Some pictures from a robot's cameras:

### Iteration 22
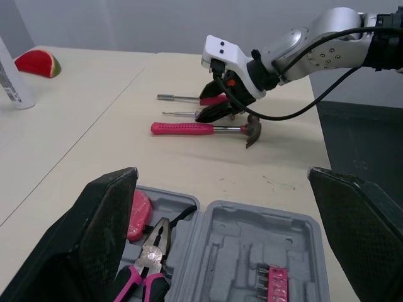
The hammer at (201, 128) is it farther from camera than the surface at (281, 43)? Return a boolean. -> true
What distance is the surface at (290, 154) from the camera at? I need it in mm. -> about 368mm

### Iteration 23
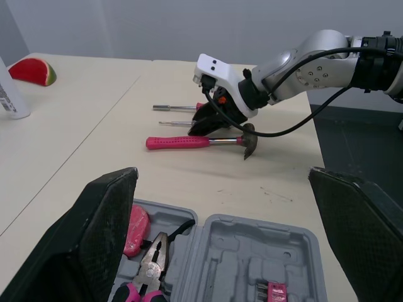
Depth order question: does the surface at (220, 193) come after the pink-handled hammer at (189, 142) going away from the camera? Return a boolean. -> false
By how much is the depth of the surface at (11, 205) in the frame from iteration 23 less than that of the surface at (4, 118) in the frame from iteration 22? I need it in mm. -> 140mm
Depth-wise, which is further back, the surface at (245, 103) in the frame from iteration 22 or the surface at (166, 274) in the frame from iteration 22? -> the surface at (245, 103) in the frame from iteration 22

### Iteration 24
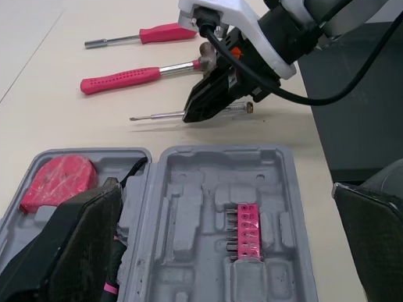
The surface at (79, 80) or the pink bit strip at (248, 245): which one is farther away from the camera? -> the surface at (79, 80)
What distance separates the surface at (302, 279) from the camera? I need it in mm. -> about 204mm
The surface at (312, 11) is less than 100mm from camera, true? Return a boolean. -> false
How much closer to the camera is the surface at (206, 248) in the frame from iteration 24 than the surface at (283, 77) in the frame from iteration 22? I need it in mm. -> 108mm
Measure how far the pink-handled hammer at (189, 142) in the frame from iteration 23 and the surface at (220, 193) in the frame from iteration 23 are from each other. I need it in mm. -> about 104mm
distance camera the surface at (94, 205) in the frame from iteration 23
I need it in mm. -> about 65mm
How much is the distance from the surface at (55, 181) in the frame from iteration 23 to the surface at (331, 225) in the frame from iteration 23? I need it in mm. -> about 372mm
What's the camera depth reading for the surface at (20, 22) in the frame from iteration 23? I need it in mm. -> about 897mm
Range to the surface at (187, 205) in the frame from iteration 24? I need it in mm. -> about 250mm
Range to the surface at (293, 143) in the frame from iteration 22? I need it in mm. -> about 387mm
